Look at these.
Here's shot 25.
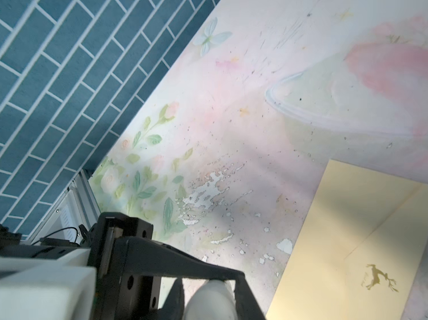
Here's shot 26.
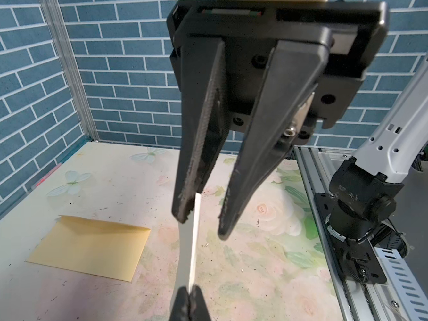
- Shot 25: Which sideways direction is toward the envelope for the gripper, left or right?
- Right.
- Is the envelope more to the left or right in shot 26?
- Left.
